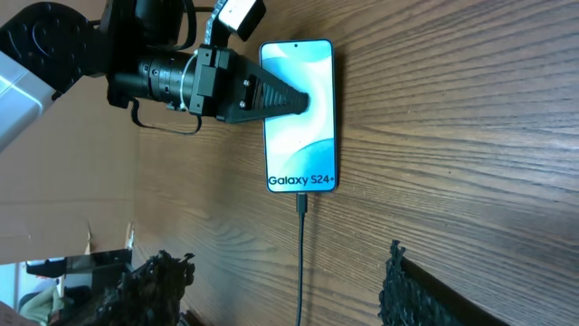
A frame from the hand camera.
Compared with the jaws, is the phone at <298, 60> on the left or the right?
Right
What's the along-axis gap between the gripper tips and the phone at <298, 60>?
Roughly 9.5 inches
